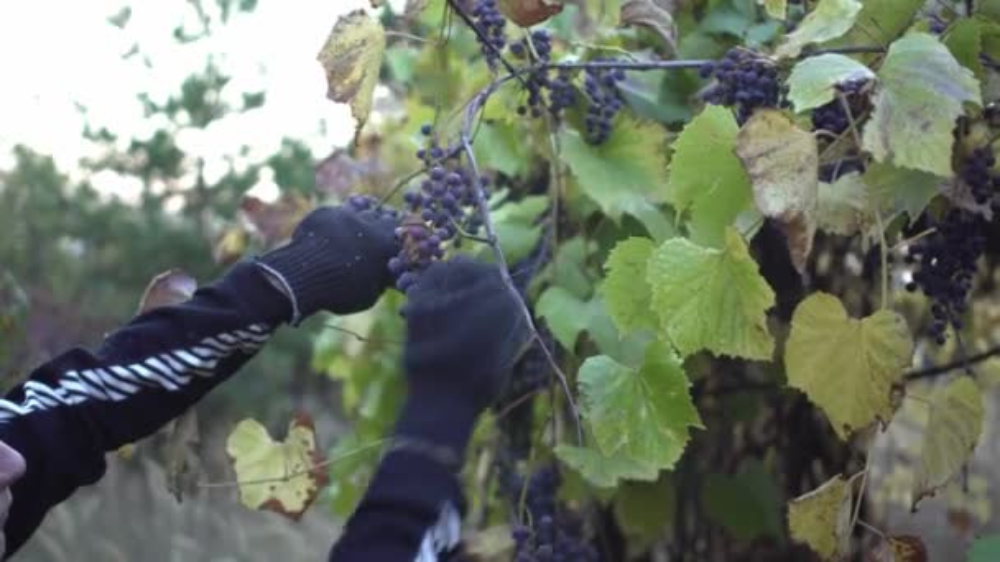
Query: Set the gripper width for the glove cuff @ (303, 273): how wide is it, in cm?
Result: 8.4cm
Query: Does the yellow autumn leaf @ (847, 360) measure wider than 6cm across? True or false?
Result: true
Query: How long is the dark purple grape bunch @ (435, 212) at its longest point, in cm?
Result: 14.1cm
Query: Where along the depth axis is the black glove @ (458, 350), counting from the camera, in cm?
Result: 168.2cm
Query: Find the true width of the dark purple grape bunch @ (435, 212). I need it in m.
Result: 0.076m
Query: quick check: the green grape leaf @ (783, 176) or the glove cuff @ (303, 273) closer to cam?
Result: the green grape leaf
